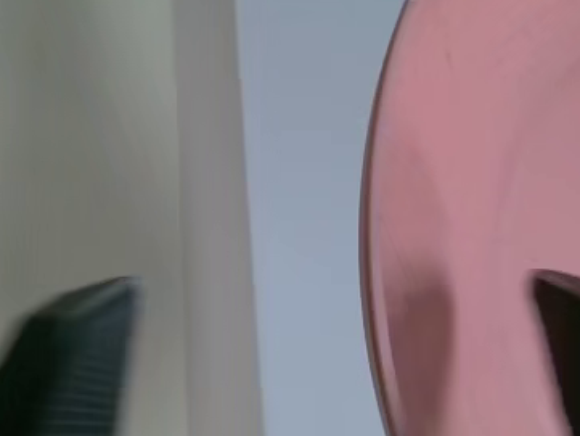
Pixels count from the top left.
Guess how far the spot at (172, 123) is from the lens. Its depth is about 0.493 m.
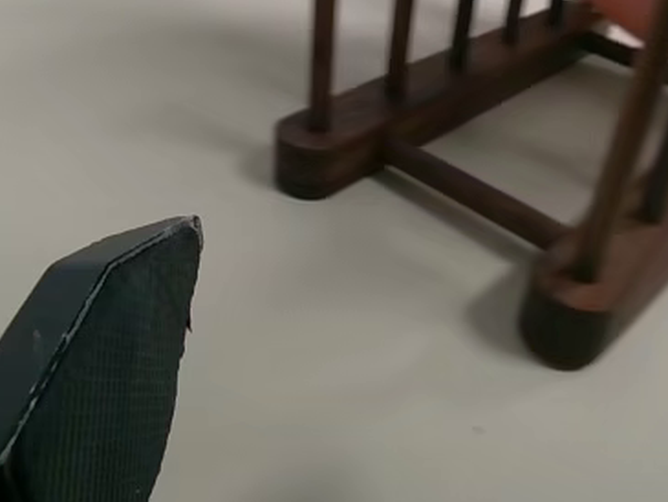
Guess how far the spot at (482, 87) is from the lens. Its depth is about 0.274 m.
